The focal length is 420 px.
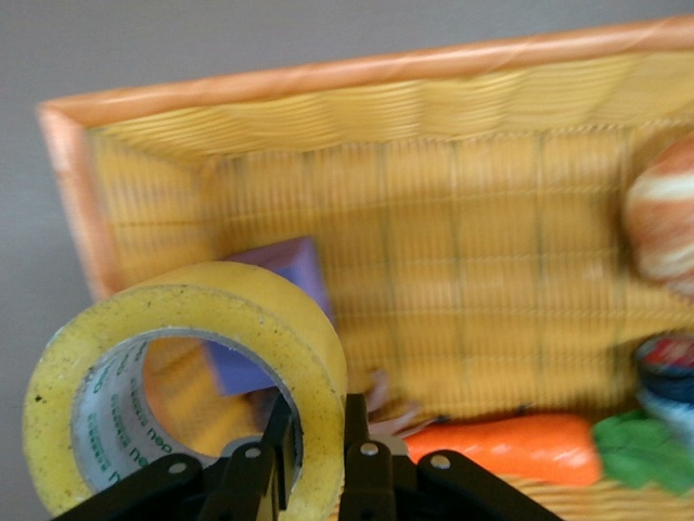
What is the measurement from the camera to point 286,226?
0.257 metres

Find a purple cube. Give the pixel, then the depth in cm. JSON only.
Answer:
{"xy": [307, 267], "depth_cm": 22.5}

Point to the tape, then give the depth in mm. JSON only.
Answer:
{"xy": [184, 369], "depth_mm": 228}

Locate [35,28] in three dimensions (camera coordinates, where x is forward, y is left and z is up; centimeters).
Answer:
(24.0, 18.1, 13.5)

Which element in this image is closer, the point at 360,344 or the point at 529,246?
the point at 529,246

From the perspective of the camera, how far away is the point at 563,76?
6.84 inches

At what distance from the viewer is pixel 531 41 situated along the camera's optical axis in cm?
15.8

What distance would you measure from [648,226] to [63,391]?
0.265m

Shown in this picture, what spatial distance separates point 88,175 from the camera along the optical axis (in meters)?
0.191

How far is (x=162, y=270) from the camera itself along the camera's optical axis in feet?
0.756

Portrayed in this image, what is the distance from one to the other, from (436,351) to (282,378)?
0.160 metres

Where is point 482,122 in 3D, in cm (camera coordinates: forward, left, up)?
(21.4, -6.8, 7.2)

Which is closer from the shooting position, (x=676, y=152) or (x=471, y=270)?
(x=676, y=152)

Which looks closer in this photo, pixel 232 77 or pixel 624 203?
pixel 232 77

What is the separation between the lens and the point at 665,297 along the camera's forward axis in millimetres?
251

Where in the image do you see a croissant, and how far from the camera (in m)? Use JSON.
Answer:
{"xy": [668, 212], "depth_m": 0.201}

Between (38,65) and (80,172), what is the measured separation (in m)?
0.112

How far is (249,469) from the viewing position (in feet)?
0.356

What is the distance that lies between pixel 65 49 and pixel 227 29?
97 millimetres

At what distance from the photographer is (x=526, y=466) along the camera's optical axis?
0.857ft
